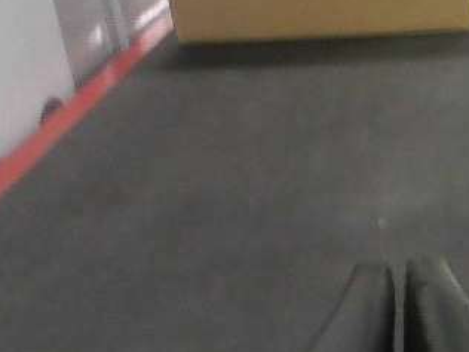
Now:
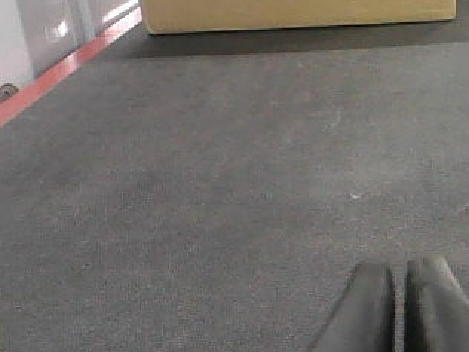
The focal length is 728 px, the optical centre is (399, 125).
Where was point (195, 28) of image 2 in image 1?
[224, 38]
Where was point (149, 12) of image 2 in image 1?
[181, 25]
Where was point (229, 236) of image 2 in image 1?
[269, 263]
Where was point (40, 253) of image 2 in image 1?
[100, 277]
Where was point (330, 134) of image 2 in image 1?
[357, 156]
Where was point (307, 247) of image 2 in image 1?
[340, 275]
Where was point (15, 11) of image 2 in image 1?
[57, 27]
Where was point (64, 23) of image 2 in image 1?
[100, 33]
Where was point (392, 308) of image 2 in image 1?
on the gripper
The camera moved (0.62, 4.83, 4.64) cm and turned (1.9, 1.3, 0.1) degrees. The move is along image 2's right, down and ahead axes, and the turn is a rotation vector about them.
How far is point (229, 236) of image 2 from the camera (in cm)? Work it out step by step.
In image 1: (269, 263)
Lens distortion: small
Without the rotation = (269, 263) rotated by (-1.9, -1.3, -0.1) degrees = (251, 289)
Disparity in y = 289 - 236 = 53 px
Pixels from centre = 289 - 125 = 164 px
Depth = (focal length * move down - pixels from centre * move ahead) / disparity = (728 * 4.83 - 164 * 4.64) / 53 = (3516.24 - 760.96) / 53 = 2755.28 / 53 = 52.0 cm
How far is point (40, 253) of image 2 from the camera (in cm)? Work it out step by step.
In image 1: (100, 277)
Lens distortion: small
Without the rotation = (100, 277) rotated by (-1.9, -1.3, -0.1) degrees = (78, 305)
Disparity in y = 305 - 253 = 52 px
Pixels from centre = 305 - 125 = 180 px
Depth = (focal length * move down - pixels from centre * move ahead) / disparity = (728 * 4.83 - 180 * 4.64) / 52 = (3516.24 - 835.2) / 52 = 2681.04 / 52 = 51.6 cm
